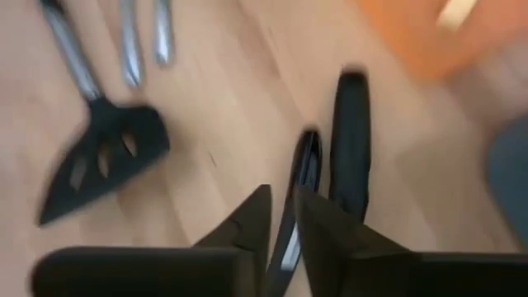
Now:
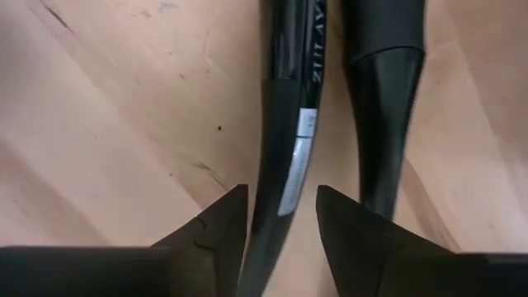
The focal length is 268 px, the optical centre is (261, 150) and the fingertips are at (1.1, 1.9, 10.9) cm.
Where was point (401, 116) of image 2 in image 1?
[359, 210]
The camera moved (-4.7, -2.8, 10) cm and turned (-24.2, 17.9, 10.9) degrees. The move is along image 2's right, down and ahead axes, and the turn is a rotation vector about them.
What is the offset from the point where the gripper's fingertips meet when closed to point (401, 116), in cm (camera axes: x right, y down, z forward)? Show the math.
Match in image 1: (359, 210)
Lens distortion: small
Without the rotation = (359, 210) rotated by (24.2, -17.9, -10.9) degrees = (269, 84)
Shift in x = 269 - 401 = -132 px
Pixels from centre = 269 - 261 = 8 px
Depth = (focal length · move right - pixels from centre · move ahead) / shift = (268 · (-4.7) - 8 · 10) / (-132) = (-1259.6 - 80) / (-132) = -1339.6 / (-132) = 10.1 cm
Right of the camera = (x - centre x) · depth / focal length = (401 - 261) · 10.1 / 268 = 5.3 cm
Down from the camera = (y - centre y) · depth / focal length = (116 - 150) · 10.1 / 268 = -1.3 cm
Offset = (right, down, depth) - fingertips = (5.3, -1.3, 10.1) - (1.1, 1.9, 10.9) = (4.2, -3.2, -0.8) cm
If I closed now, would that point be between the fingertips? no
